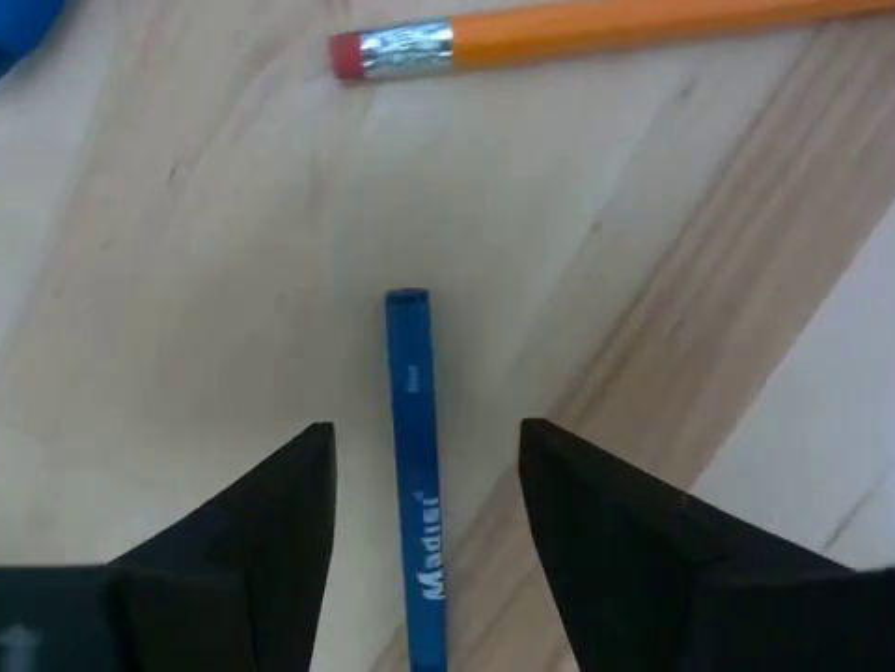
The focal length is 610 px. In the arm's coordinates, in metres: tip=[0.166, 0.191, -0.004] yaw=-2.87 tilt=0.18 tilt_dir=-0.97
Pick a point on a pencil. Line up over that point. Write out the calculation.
Pencil: pixel (608, 28)
Where the gripper would land: (425, 441)
Offset right in the image ≈ 0.029 m
Offset up in the image ≈ 0.071 m
Image right, in the arm's axes = (cos(yaw), sin(yaw)) = (cos(-2.87), sin(-2.87)) = (-0.963, -0.268)
Image up, in the arm's axes = (-sin(yaw), cos(yaw)) = (0.268, -0.963)
Move = offset right * image right + offset up * image up = 0.029 * (-0.963, -0.268) + 0.071 * (0.268, -0.963) = (-0.009, -0.076) m
Target = tip + move = (0.166, 0.191) + (-0.009, -0.076) = (0.157, 0.115) m
Length of the move = sqrt((-0.009)^2 + (-0.076)^2) = 0.077 m
Already lined up (within 0.02 m)? 0.077 >= 0.02, so no
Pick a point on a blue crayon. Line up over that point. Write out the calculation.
Blue crayon: pixel (409, 465)
Where the gripper would land: (425, 441)
Offset right in the image ≈ -0.004 m
Offset up in the image ≈ -0.005 m
Image right, in the arm's axes = (cos(yaw), sin(yaw)) = (cos(-2.87), sin(-2.87)) = (-0.963, -0.268)
Image up, in the arm's axes = (-sin(yaw), cos(yaw)) = (0.268, -0.963)
Move = offset right * image right + offset up * image up = -0.004 * (-0.963, -0.268) + (-0.005) * (0.268, -0.963) = (0.003, 0.006) m
Target = tip + move = (0.166, 0.191) + (0.003, 0.006) = (0.169, 0.197) m
Length of the move = sqrt(0.003^2 + 0.006^2) = 0.007 m
Already lined up (within 0.02 m)? 0.007 < 0.02, so yes
